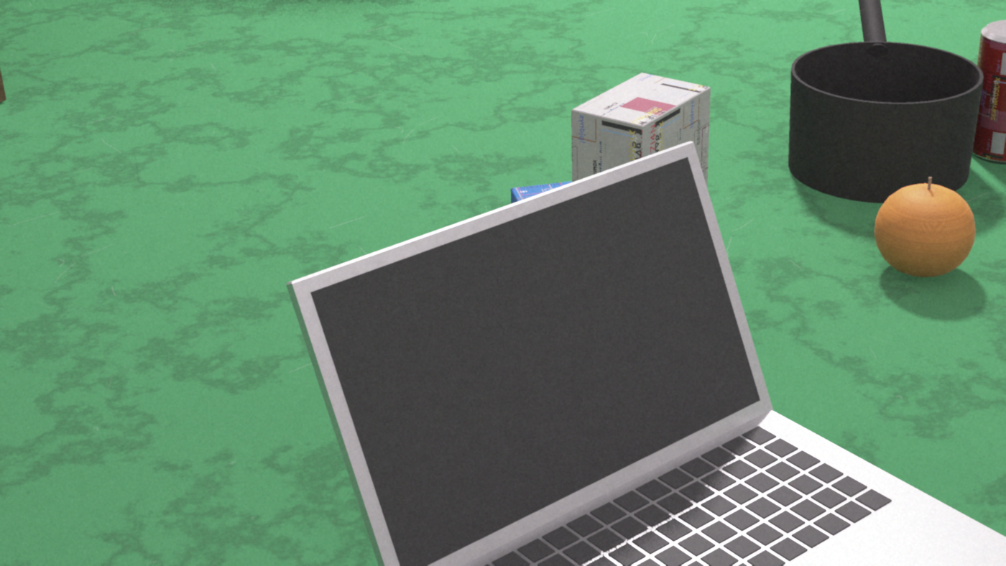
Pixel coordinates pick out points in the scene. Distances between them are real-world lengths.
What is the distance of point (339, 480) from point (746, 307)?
1.218 ft

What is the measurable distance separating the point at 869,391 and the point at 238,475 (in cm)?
44.1

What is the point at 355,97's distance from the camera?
1633 millimetres

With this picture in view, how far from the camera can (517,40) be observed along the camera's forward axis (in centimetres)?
178.9

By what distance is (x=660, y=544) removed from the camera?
2.942 ft

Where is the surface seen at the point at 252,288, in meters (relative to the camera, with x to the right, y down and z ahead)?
(-0.205, 0.004, 1.238)

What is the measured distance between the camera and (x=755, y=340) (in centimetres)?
113.7

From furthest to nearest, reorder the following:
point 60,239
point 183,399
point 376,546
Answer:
1. point 60,239
2. point 183,399
3. point 376,546

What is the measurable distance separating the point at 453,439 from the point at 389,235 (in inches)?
17.98

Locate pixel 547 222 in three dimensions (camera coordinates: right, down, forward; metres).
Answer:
(0.027, -0.038, 0.939)

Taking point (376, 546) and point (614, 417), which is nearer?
point (376, 546)

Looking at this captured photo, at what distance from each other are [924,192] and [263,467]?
1.836ft

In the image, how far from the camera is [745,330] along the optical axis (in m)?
1.021

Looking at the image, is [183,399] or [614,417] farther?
[183,399]

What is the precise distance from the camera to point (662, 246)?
987 mm

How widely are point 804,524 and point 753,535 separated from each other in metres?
0.034

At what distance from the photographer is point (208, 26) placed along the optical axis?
6.158ft

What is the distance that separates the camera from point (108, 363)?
1.136 metres

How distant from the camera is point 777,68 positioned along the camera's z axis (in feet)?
5.491

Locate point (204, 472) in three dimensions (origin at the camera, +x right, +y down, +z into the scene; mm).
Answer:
(-198, 125, 1003)

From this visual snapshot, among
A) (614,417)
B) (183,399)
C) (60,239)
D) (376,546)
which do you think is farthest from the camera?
(60,239)

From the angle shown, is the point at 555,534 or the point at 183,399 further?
the point at 183,399

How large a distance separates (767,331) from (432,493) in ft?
1.217
